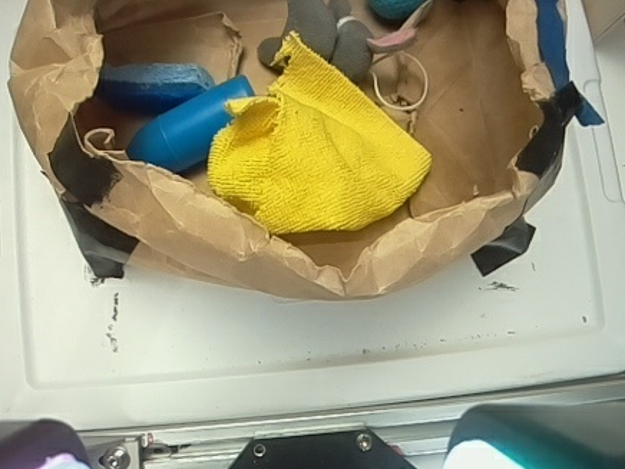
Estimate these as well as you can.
**Question:** what depth is the blue cylinder near (185,124) at
Reply in plain English.
**Answer:** Measured from the camera, the blue cylinder near (185,124) is 26.0 cm away.

**Question:** Report the depth value at the grey plush mouse near (313,16). Reply in plain English.
**Answer:** From the viewpoint of this photo, the grey plush mouse near (313,16) is 26.7 cm away.

**Question:** between the white lid near (321,339) and the yellow cloth near (313,155) which is further from camera
Reply in plain English.
**Answer:** Given the white lid near (321,339) and the yellow cloth near (313,155), the farther one from the lens is the white lid.

**Question:** Can you tell how far the rolled-down brown paper bag near (248,240) is from the camera? Reply in plain English.
**Answer:** Measured from the camera, the rolled-down brown paper bag near (248,240) is 16.0 cm away.

**Question:** Which of the spot at (281,258) or the spot at (304,228) is the shorter distance from the camera? Reply in plain English.
**Answer:** Checking the spot at (281,258) against the spot at (304,228), the one with less depth is the spot at (281,258).

